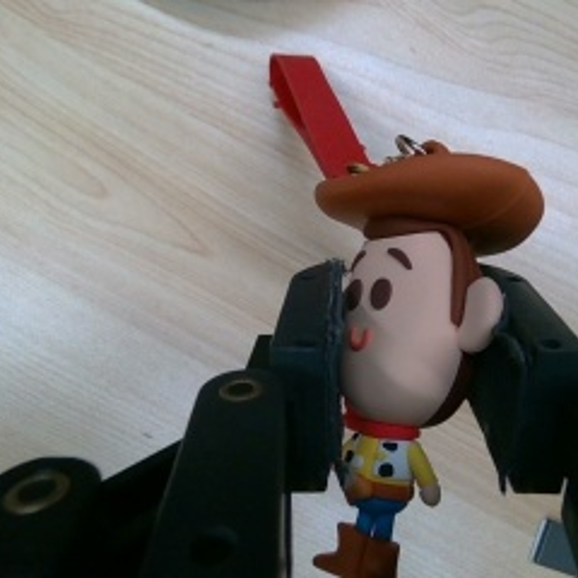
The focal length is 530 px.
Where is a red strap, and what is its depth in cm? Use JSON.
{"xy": [307, 99], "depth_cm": 21.2}
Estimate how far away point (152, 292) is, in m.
0.222
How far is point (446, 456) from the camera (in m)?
0.233
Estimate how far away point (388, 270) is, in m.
0.094
